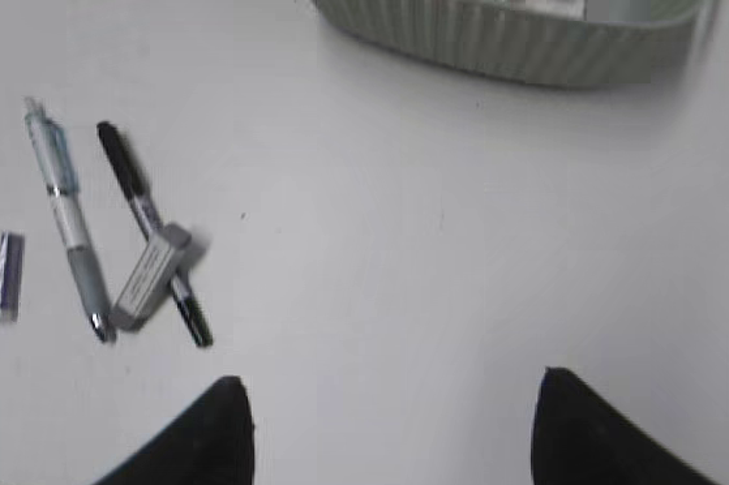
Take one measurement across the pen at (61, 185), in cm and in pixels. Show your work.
Real span ≈ 13.9 cm
Opposite edges: (36, 101), (108, 340)
Span in the image = √((108 − 36)² + (340 − 101)²) = 250 px
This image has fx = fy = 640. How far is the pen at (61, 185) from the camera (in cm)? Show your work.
Distance from the camera = focal length × real span / span in the image = 640 × 13.9 / 250 = 35.6 cm
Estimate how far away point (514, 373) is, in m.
0.338
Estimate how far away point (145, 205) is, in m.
0.340
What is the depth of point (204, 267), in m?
0.344
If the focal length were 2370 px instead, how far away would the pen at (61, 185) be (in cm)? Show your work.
Distance from the camera = focal length × real span / span in the image = 2370 × 13.9 / 250 = 131.8 cm
